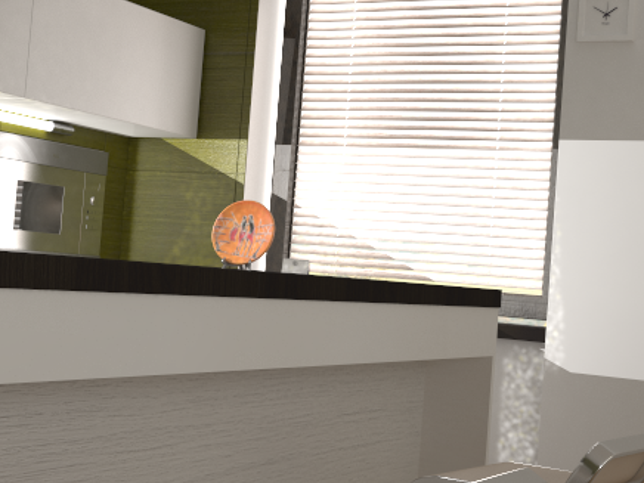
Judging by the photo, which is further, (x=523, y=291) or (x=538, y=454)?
(x=523, y=291)

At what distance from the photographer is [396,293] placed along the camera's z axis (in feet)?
10.5

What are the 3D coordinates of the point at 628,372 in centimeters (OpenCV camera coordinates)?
(97, 42, 425)

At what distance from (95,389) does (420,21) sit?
41.4 ft

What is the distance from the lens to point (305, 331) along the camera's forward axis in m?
2.79

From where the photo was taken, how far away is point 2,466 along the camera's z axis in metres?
2.25

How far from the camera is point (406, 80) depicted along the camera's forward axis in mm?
4976

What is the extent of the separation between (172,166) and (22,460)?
9.75 ft

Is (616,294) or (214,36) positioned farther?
(214,36)

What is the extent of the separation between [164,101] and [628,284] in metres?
1.82

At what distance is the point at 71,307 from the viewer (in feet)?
6.76

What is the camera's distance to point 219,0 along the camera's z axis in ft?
16.8

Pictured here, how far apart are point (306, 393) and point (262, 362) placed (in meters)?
0.66

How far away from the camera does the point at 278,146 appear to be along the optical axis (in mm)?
5160

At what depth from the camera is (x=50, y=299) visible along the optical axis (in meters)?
2.01

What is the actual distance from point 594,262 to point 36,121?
2019 mm

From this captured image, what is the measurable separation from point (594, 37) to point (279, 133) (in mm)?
1365

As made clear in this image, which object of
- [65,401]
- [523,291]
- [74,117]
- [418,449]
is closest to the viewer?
[65,401]

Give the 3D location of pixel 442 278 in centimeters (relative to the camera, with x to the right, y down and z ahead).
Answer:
(44, 13, 487)

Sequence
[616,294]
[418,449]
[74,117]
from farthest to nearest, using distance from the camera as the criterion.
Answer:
[74,117]
[616,294]
[418,449]

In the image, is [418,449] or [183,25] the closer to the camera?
[418,449]

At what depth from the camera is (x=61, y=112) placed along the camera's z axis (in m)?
4.55

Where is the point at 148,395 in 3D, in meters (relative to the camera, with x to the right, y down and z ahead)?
(-0.35, 0.31, 2.64)
